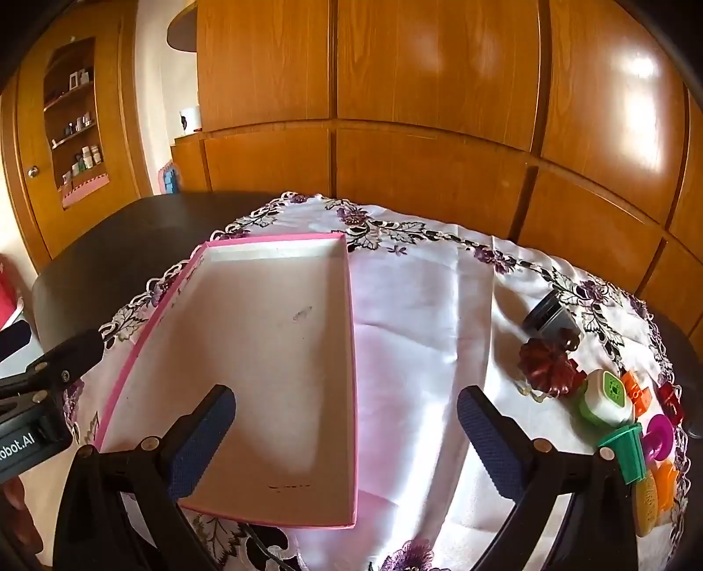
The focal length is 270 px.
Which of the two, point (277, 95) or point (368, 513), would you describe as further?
point (277, 95)

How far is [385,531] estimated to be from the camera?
117 millimetres

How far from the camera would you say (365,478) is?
0.474ft

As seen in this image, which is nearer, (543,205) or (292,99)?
(543,205)

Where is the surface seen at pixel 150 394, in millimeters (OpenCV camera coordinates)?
(-166, 75, 177)

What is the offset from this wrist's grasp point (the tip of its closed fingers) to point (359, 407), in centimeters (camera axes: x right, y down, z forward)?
(0.9, 3.6, 5.6)

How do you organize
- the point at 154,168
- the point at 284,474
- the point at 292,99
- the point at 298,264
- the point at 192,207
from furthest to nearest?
the point at 154,168
the point at 192,207
the point at 292,99
the point at 298,264
the point at 284,474

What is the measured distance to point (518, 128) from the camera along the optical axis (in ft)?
1.01

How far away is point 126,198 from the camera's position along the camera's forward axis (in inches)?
49.79

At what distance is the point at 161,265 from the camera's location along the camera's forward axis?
1.113 feet

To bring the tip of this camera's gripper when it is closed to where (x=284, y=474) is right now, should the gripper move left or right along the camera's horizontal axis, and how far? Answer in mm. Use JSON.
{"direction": "left", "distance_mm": 39}

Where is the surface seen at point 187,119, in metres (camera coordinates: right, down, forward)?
(-0.496, -0.586, 0.585)

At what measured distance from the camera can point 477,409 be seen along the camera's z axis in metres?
0.09

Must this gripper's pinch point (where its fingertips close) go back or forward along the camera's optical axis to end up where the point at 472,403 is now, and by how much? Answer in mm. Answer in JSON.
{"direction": "back", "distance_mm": 37}

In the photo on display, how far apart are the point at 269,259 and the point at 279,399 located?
0.631 feet

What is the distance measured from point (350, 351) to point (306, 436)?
0.220 feet

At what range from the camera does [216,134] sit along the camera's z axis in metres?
0.52

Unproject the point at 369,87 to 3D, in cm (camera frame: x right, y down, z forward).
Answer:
(4.3, -38.7, 36.1)

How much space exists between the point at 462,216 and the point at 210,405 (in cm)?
50.6

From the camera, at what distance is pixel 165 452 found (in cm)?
5.9

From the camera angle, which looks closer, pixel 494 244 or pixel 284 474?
pixel 284 474

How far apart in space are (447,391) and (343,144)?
465 millimetres

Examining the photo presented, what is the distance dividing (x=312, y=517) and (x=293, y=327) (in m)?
0.16

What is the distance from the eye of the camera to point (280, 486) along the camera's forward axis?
138 millimetres

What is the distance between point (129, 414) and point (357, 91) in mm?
561

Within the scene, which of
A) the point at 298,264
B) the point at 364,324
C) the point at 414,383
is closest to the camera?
the point at 414,383

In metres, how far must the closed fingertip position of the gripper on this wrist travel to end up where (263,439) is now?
0.08
